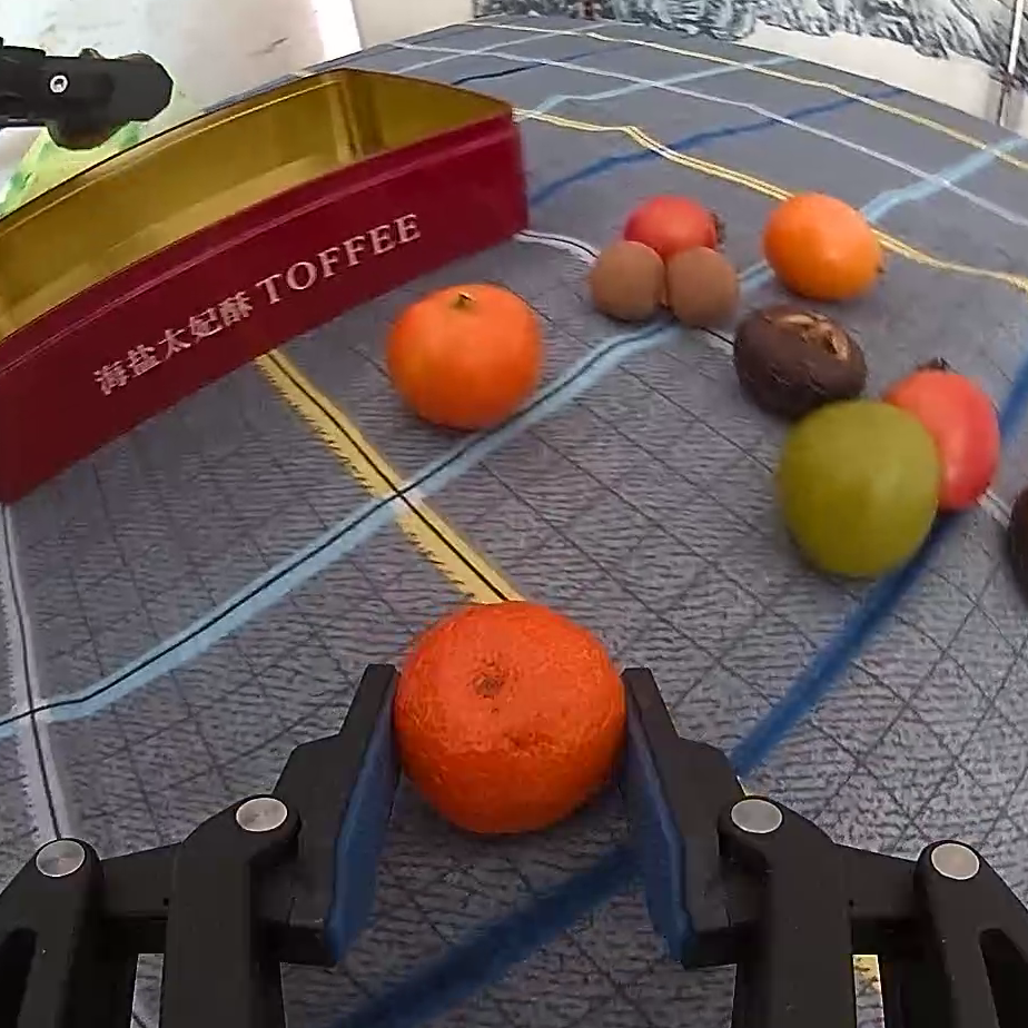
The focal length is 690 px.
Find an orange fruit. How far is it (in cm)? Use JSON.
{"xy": [511, 703], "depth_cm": 9.9}
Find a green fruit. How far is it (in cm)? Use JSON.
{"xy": [857, 477], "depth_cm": 12.4}
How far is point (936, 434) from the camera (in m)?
0.135
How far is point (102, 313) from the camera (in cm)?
17.6
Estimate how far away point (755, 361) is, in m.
0.171
